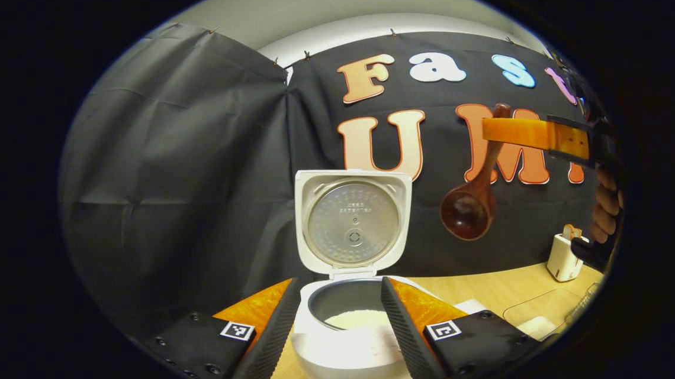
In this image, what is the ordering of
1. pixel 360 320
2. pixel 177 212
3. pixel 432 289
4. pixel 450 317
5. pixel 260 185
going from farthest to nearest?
pixel 260 185 → pixel 432 289 → pixel 177 212 → pixel 360 320 → pixel 450 317

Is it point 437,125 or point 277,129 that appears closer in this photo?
point 437,125

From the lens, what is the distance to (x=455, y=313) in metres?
0.069

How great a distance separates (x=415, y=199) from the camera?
61.2 centimetres

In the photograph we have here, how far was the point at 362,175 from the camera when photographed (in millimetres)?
376

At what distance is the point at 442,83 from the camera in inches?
21.48

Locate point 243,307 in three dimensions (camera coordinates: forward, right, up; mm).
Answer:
(84, -59, -82)

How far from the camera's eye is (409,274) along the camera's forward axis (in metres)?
0.659

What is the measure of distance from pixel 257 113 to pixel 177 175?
1.612 ft

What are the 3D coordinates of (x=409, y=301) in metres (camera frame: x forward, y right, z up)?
(0.096, 0.047, -0.082)

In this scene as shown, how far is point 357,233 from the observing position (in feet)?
1.307

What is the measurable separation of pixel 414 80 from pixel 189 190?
943 millimetres

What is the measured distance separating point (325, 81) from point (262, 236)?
35.44 inches

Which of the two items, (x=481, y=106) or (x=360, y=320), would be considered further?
(x=481, y=106)

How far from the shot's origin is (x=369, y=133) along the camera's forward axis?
69.4 cm

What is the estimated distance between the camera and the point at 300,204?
361 mm

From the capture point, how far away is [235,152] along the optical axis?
64.8cm

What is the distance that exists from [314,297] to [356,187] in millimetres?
258

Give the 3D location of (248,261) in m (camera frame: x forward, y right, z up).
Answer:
(0.608, -0.337, -0.304)

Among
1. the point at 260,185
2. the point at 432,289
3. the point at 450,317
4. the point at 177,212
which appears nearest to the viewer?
the point at 450,317

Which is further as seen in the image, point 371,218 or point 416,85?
point 416,85

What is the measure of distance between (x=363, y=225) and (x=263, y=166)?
558 mm

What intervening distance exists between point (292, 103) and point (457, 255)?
3.727 feet
